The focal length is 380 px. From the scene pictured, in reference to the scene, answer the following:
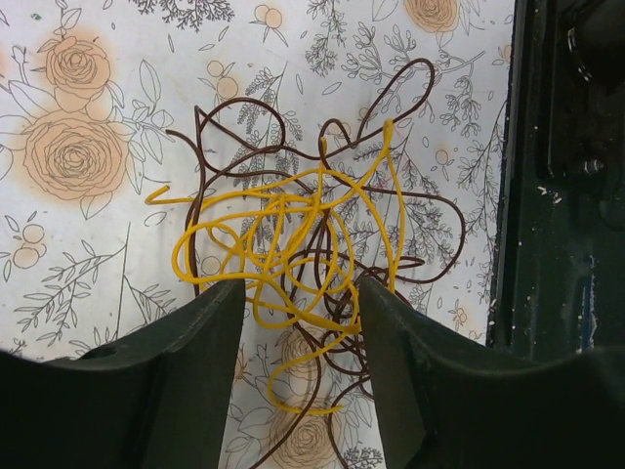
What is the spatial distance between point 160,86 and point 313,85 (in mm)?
78

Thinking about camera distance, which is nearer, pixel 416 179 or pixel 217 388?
pixel 217 388

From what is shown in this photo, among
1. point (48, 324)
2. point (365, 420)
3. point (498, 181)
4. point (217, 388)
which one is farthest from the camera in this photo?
point (498, 181)

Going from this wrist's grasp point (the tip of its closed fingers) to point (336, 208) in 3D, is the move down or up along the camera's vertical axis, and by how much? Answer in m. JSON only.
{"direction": "up", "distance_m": 0.034}

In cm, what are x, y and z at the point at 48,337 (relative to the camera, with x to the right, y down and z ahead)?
(-10.9, 4.2, 16.1)

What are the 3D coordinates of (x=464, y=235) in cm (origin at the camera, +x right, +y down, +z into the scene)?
(9.6, -0.1, 23.1)

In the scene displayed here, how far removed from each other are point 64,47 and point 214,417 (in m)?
0.172

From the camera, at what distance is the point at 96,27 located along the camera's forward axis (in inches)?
6.87

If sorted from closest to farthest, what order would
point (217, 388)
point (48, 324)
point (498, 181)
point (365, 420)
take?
point (217, 388), point (48, 324), point (365, 420), point (498, 181)

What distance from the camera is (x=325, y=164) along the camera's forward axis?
0.201 metres

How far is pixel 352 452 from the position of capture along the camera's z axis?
0.200 metres

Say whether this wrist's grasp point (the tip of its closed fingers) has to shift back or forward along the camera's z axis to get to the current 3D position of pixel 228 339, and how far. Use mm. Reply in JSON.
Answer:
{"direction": "back", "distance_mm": 33}

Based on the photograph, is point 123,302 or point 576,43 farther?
point 576,43

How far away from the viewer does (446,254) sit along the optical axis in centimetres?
22.6

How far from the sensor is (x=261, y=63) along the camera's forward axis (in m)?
0.198

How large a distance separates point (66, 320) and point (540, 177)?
0.287m

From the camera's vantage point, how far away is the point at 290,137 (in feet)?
0.657

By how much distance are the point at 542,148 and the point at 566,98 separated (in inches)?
1.61

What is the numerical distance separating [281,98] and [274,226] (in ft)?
0.221

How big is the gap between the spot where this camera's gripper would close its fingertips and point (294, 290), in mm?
46

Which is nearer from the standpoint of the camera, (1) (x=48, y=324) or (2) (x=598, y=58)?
(1) (x=48, y=324)

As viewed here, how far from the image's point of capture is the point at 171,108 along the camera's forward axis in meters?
0.183

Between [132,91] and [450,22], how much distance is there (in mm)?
194

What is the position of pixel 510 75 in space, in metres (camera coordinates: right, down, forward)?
(0.136, -0.107, 0.250)

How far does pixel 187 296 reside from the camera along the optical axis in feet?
0.589

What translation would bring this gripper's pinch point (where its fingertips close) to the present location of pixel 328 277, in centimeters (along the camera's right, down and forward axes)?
(1.4, 0.2, 4.8)

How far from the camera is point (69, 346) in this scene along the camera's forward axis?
16.3cm
